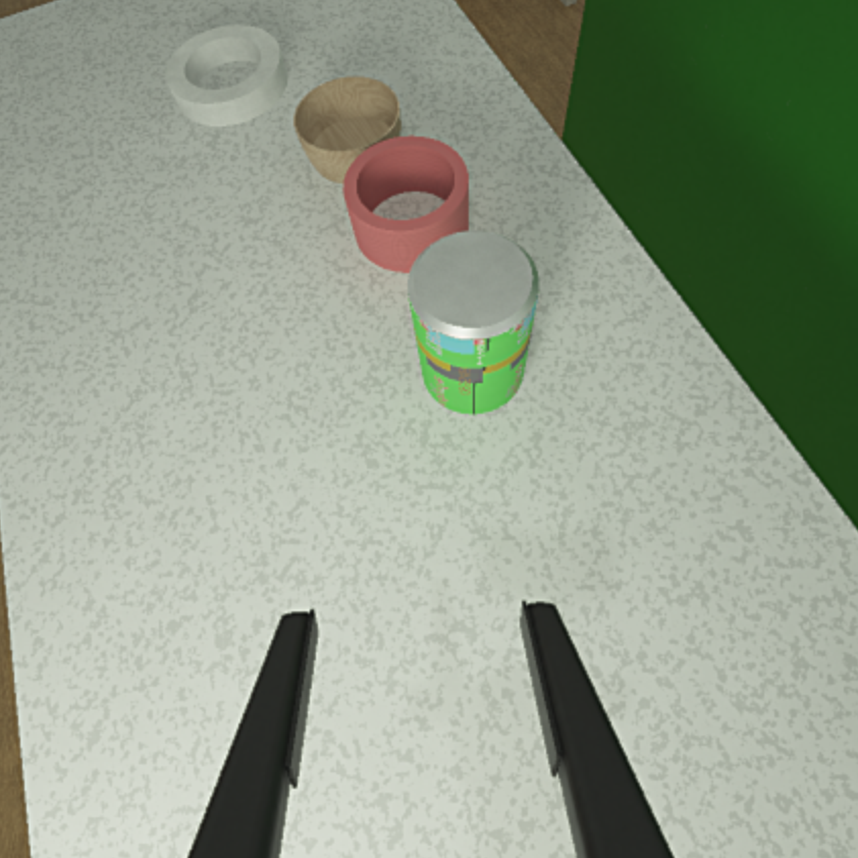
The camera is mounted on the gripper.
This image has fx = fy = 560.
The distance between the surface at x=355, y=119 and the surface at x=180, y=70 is 18.3 cm.
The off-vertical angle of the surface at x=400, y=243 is 0°.
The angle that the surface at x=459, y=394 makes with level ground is 90°.
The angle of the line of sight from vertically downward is 23°.
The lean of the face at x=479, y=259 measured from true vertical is 90°.
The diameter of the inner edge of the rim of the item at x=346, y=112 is 8.9 cm.
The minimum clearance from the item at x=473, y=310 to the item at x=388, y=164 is 6.3 cm.
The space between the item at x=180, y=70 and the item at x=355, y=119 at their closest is 6.4 cm.
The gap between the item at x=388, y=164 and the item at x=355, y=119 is 1.1 cm.
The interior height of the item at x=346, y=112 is 3.6 cm.
